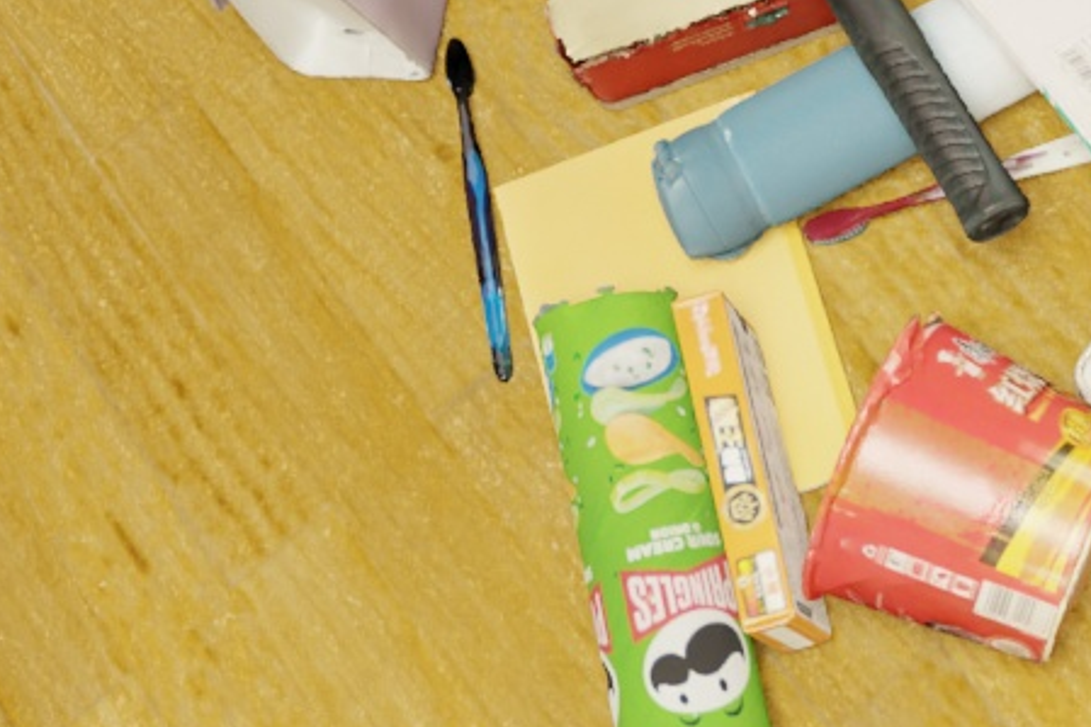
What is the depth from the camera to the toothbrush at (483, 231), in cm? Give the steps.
Edge pixels: (455, 38), (501, 379)
Actual size across the view ≈ 17.5 cm
Apparent size = sqrt((501 - 455)^2 + (379 - 38)^2) = 344 px
Focal length ≈ 2230 px
Distance from the camera = focal length * actual size / apparent size = 2230 * 17.5 / 344 = 113.4 cm
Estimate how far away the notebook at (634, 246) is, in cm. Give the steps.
Edge pixels: (664, 122), (802, 490)
Actual size across the view ≈ 19.2 cm
Apparent size = sqrt((802 - 664)^2 + (490 - 122)^2) = 393 px
Distance from the camera = focal length * actual size / apparent size = 2230 * 19.2 / 393 = 108.9 cm
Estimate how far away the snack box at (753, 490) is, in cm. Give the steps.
Edge pixels: (707, 293), (789, 648)
Actual size across the view ≈ 16.4 cm
Apparent size = sqrt((789 - 707)^2 + (648 - 293)^2) = 364 px
Distance from the camera = focal length * actual size / apparent size = 2230 * 16.4 / 364 = 100.5 cm
